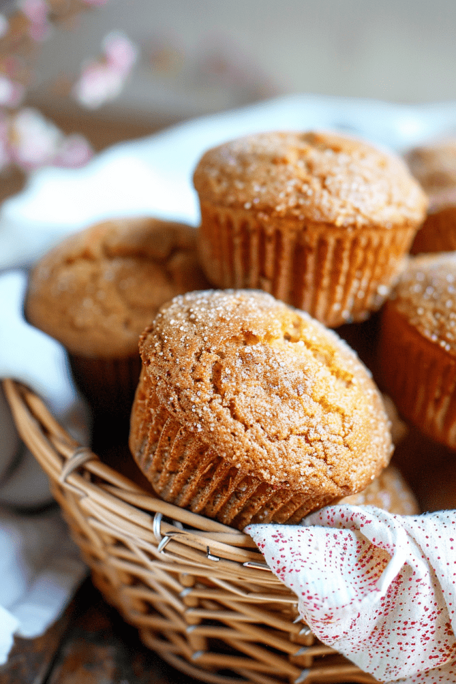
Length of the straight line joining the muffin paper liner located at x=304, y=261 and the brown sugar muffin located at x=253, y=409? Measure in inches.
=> It comes to 2.6 in.
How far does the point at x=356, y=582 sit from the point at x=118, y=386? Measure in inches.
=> They're about 4.6 in apart.
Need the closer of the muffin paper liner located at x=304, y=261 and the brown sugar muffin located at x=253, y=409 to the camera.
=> The brown sugar muffin is closer.
